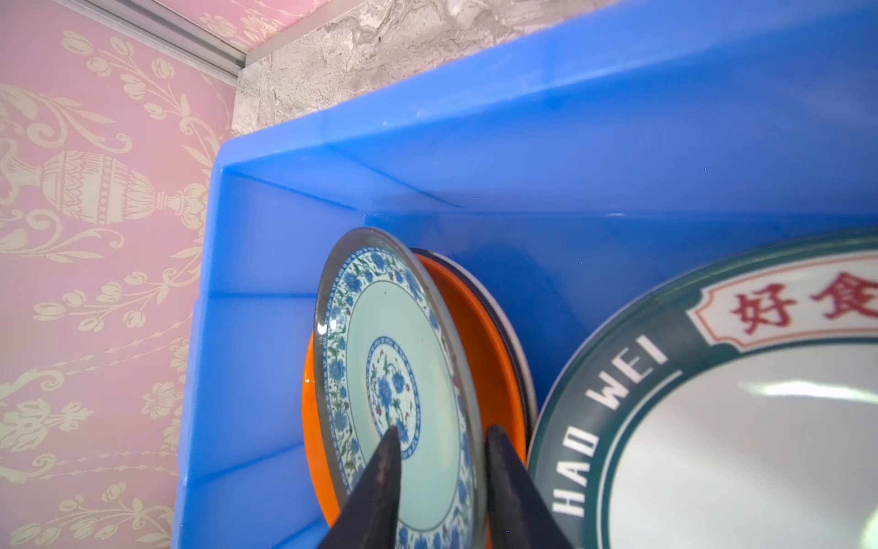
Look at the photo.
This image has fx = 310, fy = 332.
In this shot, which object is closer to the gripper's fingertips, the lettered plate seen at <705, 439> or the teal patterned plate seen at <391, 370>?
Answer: The teal patterned plate.
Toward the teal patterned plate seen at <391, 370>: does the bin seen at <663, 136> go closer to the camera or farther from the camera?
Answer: Farther.
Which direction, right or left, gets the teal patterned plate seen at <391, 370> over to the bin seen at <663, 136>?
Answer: Right.
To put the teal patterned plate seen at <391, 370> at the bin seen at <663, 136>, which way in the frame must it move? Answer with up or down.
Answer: Up.
